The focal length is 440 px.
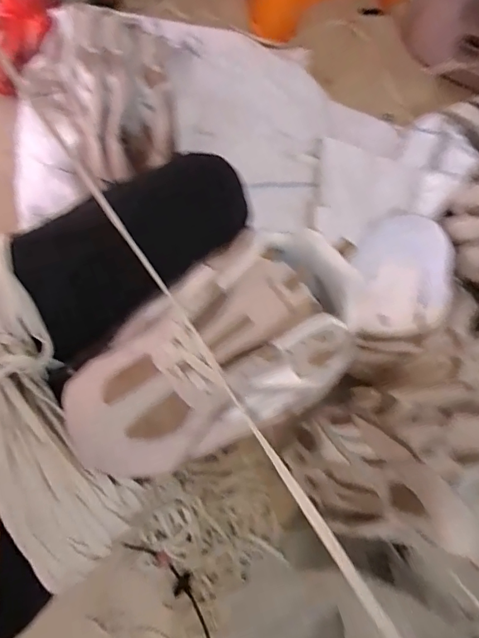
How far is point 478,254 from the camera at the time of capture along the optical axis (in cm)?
77.5

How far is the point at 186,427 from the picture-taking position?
1.176ft

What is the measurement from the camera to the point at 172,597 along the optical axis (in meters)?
0.696

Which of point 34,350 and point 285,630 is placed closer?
point 34,350

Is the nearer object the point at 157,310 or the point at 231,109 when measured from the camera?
the point at 157,310

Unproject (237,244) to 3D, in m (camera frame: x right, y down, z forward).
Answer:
(-0.003, -0.064, 0.368)

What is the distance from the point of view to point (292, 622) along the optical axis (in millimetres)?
667

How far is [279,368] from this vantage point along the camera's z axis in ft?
1.190

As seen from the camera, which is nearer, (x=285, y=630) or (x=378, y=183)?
(x=285, y=630)

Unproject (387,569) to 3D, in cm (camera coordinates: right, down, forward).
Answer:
(19.1, 32.6, 67.6)

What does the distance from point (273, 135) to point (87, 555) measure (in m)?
0.666

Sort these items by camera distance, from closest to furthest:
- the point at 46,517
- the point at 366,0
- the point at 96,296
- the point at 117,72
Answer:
the point at 46,517
the point at 96,296
the point at 117,72
the point at 366,0

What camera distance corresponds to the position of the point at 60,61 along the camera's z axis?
552mm

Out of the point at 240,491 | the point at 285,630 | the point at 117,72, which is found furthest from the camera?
the point at 240,491

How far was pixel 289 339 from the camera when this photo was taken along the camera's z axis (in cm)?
34.9

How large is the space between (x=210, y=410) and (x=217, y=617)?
482 mm

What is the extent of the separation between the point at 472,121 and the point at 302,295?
0.658 m

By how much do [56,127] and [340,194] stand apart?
49.6cm

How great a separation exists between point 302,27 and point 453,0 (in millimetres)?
274

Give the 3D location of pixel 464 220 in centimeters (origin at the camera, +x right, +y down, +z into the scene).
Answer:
(37.6, -17.3, 78.2)

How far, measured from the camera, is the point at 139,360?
1.168 ft

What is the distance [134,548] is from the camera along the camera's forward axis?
68.6 cm

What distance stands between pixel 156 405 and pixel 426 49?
91.5 centimetres
